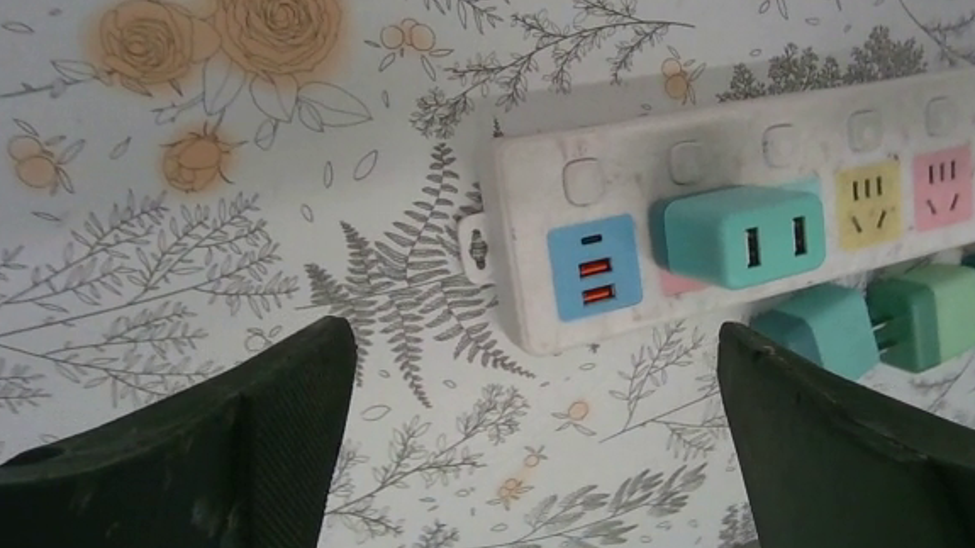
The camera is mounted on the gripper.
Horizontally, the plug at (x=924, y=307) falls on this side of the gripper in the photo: right
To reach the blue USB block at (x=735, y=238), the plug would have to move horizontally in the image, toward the left.
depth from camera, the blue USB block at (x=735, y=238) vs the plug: closer
